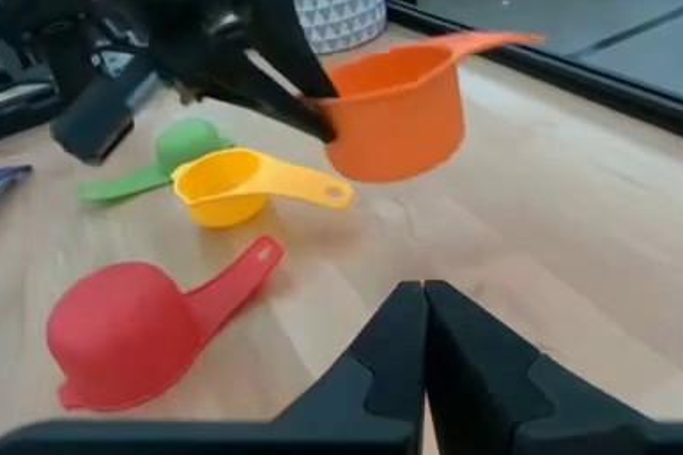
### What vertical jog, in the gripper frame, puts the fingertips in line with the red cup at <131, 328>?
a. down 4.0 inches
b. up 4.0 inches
a

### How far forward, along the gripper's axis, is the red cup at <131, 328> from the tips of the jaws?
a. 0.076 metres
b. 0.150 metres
b

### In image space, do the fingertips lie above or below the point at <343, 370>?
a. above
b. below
a

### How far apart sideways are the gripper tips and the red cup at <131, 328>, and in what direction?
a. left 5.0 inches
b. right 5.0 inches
a

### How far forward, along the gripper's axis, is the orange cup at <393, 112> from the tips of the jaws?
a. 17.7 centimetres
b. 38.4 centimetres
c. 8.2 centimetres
a

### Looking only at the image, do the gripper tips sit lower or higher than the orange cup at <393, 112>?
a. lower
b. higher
a

